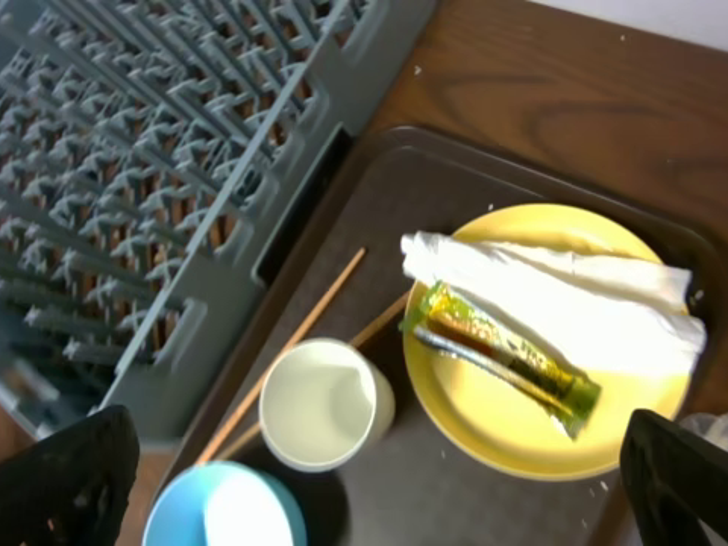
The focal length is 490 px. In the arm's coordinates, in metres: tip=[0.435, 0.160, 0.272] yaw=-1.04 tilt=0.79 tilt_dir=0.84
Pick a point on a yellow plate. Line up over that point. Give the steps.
Yellow plate: pixel (490, 419)
Where the gripper would land: (490, 436)
Error right in the image ≈ 0.001 m
Error up in the image ≈ 0.012 m
Image right, in the arm's axes = (cos(yaw), sin(yaw)) = (cos(-1.04), sin(-1.04)) = (0.506, -0.862)
Image up, in the arm's axes = (-sin(yaw), cos(yaw)) = (0.862, 0.506)
Move = error right * image right + error up * image up = 0.001 * (0.506, -0.862) + 0.012 * (0.862, 0.506) = (0.011, 0.005) m
Goal = tip + move = (0.435, 0.160) + (0.011, 0.005) = (0.446, 0.165) m
Length of the move = sqrt(0.011^2 + 0.005^2) = 0.012 m
Lined up before the move (within 0.02 m)? 0.012 < 0.02, so yes
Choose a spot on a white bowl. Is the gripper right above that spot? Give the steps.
White bowl: pixel (325, 396)
Where the gripper would land: (490, 436)
Error right in the image ≈ -0.108 m
Error up in the image ≈ 0.027 m
Image right, in the arm's axes = (cos(yaw), sin(yaw)) = (cos(-1.04), sin(-1.04)) = (0.506, -0.862)
Image up, in the arm's axes = (-sin(yaw), cos(yaw)) = (0.862, 0.506)
Move = error right * image right + error up * image up = -0.108 * (0.506, -0.862) + 0.027 * (0.862, 0.506) = (-0.031, 0.107) m
Goal = tip + move = (0.435, 0.160) + (-0.031, 0.107) = (0.404, 0.267) m
Length of the move = sqrt((-0.031)^2 + 0.107^2) = 0.111 m
Lined up (within 0.02 m)? 0.111 >= 0.02, so no
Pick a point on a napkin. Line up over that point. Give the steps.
Napkin: pixel (595, 304)
Where the gripper would land: (490, 436)
Error right in the image ≈ 0.077 m
Error up in the image ≈ 0.088 m
Image right, in the arm's axes = (cos(yaw), sin(yaw)) = (cos(-1.04), sin(-1.04)) = (0.506, -0.862)
Image up, in the arm's axes = (-sin(yaw), cos(yaw)) = (0.862, 0.506)
Move = error right * image right + error up * image up = 0.077 * (0.506, -0.862) + 0.088 * (0.862, 0.506) = (0.115, -0.022) m
Goal = tip + move = (0.435, 0.160) + (0.115, -0.022) = (0.550, 0.138) m
Length of the move = sqrt(0.115^2 + (-0.022)^2) = 0.117 m
Lined up before the move (within 0.02 m)? 0.117 >= 0.02, so no
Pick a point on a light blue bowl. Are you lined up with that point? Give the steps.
Light blue bowl: pixel (220, 492)
Where the gripper would land: (490, 436)
Error right in the image ≈ -0.204 m
Error up in the image ≈ -0.043 m
Image right, in the arm's axes = (cos(yaw), sin(yaw)) = (cos(-1.04), sin(-1.04)) = (0.506, -0.862)
Image up, in the arm's axes = (-sin(yaw), cos(yaw)) = (0.862, 0.506)
Move = error right * image right + error up * image up = -0.204 * (0.506, -0.862) + (-0.043) * (0.862, 0.506) = (-0.140, 0.154) m
Goal = tip + move = (0.435, 0.160) + (-0.140, 0.154) = (0.295, 0.314) m
Length of the move = sqrt((-0.140)^2 + 0.154^2) = 0.208 m
Lined up (within 0.02 m)? 0.208 >= 0.02, so no
